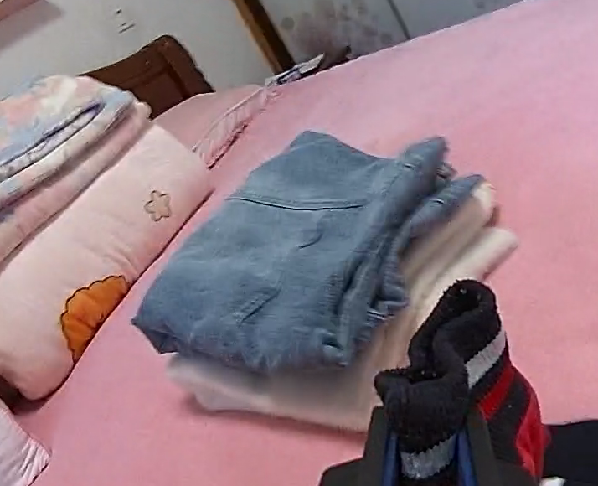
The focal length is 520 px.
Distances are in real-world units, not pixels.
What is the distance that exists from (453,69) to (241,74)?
4.926 ft

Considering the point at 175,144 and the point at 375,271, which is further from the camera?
the point at 175,144

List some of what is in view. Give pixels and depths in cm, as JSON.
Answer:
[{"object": "folded quilt", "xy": [13, 161], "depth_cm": 80.6}]

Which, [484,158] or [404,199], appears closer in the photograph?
[404,199]

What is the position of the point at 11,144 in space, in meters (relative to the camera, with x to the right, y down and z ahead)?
(-0.544, -0.187, 0.834)

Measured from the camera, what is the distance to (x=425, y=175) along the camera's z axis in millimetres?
403

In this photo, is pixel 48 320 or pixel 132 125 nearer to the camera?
pixel 48 320

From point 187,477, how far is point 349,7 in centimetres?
211.3

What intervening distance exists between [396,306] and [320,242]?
4.62 inches

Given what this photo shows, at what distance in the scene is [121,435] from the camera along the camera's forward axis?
55.3 centimetres

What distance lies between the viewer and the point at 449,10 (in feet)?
6.195

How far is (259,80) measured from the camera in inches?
93.12

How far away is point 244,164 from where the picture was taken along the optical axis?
1.176 m

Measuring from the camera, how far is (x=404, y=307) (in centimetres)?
37.6

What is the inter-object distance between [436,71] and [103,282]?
2.497 ft

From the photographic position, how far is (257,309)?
0.417 metres

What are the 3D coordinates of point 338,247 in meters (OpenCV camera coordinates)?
(0.031, 0.004, 0.397)

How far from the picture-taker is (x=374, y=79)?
47.55 inches
